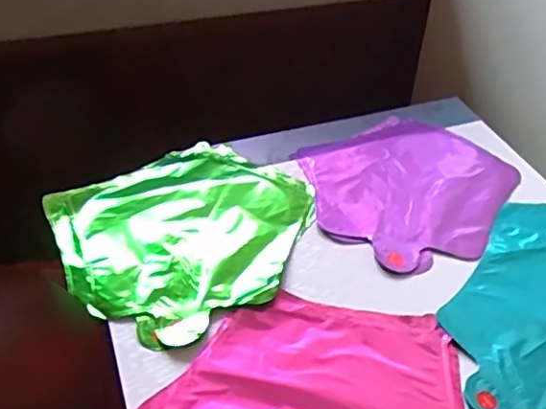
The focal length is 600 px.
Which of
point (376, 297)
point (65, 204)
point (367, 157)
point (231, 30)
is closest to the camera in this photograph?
point (376, 297)

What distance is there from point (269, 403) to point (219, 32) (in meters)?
0.707

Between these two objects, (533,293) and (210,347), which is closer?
(210,347)

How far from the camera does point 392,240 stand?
0.589 m

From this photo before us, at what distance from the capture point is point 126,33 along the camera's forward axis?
3.329ft

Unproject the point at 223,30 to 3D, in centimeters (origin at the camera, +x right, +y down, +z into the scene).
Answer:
(-8.3, -29.1, 100.3)

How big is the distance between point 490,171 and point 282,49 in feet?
1.583

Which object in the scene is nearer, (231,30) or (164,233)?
(164,233)

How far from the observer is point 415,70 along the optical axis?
1090 millimetres

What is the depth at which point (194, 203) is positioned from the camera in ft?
2.011

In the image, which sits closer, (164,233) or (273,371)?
(273,371)

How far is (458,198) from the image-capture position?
641 mm

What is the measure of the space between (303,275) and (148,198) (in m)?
0.187

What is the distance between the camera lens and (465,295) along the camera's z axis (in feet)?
1.784

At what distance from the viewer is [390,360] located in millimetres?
488

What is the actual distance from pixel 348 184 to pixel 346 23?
51.4 centimetres

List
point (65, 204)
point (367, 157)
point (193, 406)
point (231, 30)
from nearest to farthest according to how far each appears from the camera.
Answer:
point (193, 406) → point (65, 204) → point (367, 157) → point (231, 30)

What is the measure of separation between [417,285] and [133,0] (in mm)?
817

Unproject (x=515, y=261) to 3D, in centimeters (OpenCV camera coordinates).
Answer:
(23.4, 5.5, 57.9)

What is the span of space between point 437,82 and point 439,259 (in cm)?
65.7

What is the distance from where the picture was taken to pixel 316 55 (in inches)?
41.95

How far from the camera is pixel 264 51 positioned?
1.030 m

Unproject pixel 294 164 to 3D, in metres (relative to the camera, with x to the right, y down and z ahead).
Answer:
(0.024, -0.046, 0.686)
